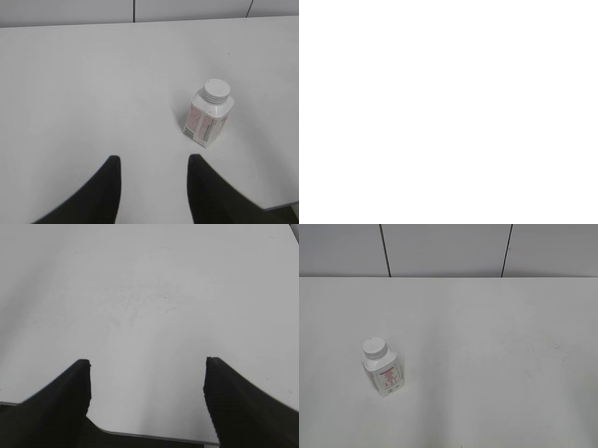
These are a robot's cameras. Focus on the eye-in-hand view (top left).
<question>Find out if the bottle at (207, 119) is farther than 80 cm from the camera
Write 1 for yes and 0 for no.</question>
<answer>0</answer>
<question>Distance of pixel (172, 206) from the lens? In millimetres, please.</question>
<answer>333 mm</answer>
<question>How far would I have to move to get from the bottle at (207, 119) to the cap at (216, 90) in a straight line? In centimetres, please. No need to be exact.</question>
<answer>5 cm</answer>
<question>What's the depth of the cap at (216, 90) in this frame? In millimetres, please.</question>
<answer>323 mm</answer>
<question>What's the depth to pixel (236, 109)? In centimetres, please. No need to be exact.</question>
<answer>46 cm</answer>
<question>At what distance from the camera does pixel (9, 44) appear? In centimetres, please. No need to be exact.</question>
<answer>58 cm</answer>
